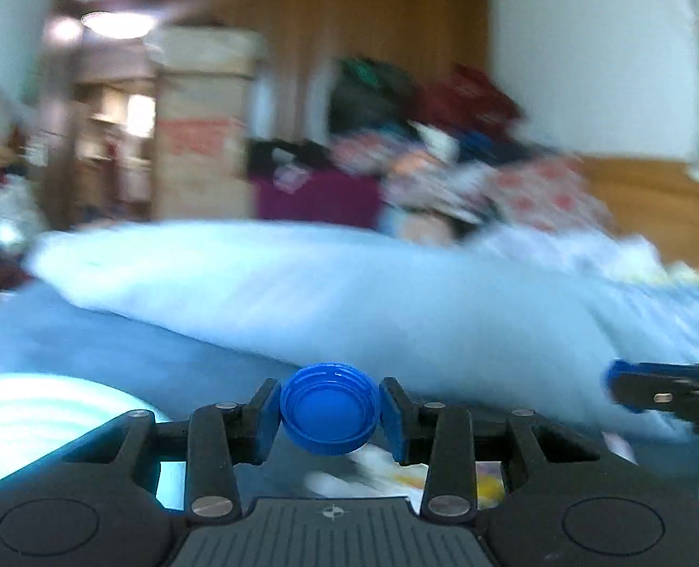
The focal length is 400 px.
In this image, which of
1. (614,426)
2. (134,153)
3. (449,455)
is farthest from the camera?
(134,153)

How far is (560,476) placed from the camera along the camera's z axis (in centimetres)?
6.2

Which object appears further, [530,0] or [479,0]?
[479,0]

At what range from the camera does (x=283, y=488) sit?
1.318 ft

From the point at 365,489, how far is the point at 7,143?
260.5 centimetres

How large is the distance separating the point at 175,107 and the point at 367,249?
4.513 ft

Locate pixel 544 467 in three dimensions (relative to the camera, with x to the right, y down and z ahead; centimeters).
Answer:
(3.8, 3.6, 6.6)

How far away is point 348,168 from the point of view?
66.36 inches

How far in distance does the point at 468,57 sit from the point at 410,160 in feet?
3.096

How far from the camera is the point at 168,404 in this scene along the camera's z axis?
52.5cm

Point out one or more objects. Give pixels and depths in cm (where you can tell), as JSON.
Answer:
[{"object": "rumpled pale blue duvet", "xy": [378, 300], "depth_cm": 66.4}, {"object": "round blue plastic bottle cap", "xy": [331, 407]}]

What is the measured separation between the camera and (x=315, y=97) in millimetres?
1967

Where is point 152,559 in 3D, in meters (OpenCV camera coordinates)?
(-0.028, 0.039, 0.042)

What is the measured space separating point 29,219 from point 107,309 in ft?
4.496

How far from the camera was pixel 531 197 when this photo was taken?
1313mm

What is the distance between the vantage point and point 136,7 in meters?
2.040

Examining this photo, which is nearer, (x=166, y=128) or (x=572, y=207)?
(x=572, y=207)

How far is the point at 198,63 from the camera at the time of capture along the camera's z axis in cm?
151.4
